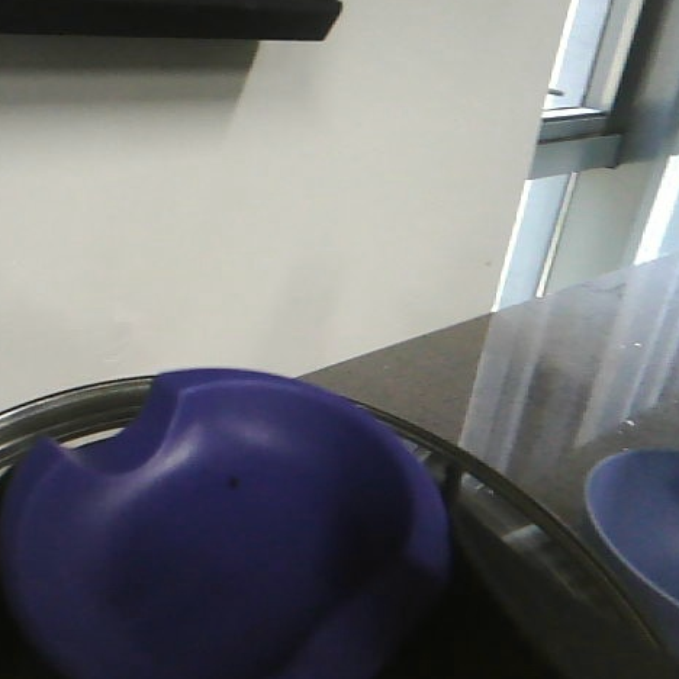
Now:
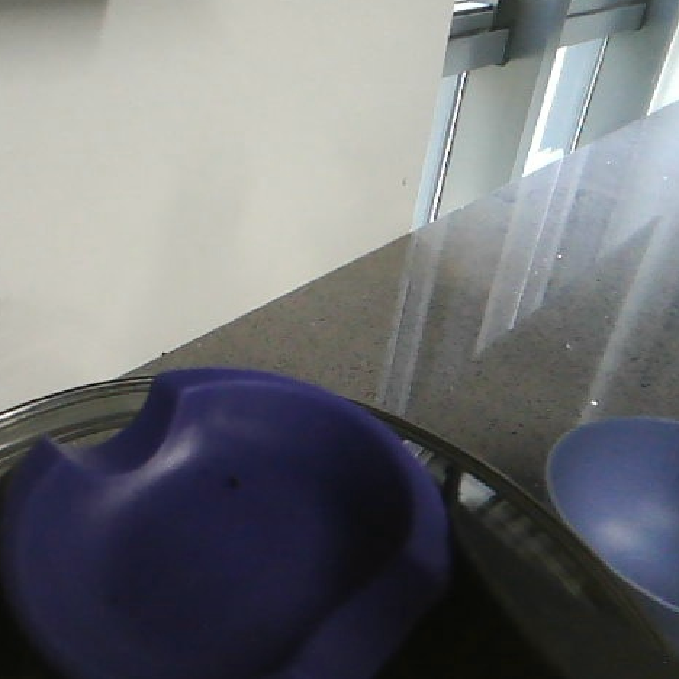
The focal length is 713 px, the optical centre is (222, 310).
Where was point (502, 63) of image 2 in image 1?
[613, 166]
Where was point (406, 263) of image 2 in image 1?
[486, 338]
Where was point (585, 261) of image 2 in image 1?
[665, 353]
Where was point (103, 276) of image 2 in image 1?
[209, 314]
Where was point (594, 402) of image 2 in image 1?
hidden
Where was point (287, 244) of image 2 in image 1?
[371, 308]
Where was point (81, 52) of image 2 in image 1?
[210, 136]
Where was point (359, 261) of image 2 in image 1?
[439, 332]
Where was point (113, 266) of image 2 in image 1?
[218, 307]
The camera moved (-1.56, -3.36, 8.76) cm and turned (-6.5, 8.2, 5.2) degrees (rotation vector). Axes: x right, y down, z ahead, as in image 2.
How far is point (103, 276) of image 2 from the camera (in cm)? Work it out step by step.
Match in image 1: (209, 314)
Lens distortion: small
With the camera's turn undone = (209, 314) rotated by (6.5, -8.2, -5.2) degrees = (102, 238)
Disparity in y = 238 - 276 = -38 px
Pixels from centre = 238 - 310 = -72 px
Depth = (focal length × move down - pixels from centre × move ahead) / disparity = (713 × (-3.36) - (-72) × 8.76) / (-38) = (-2395.68 - (-630.72)) / (-38) = -1764.96 / (-38) = 46.4 cm
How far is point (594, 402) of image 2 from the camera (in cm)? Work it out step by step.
Match in image 1: hidden, so can't triangulate
Depth ≈ 52.9 cm
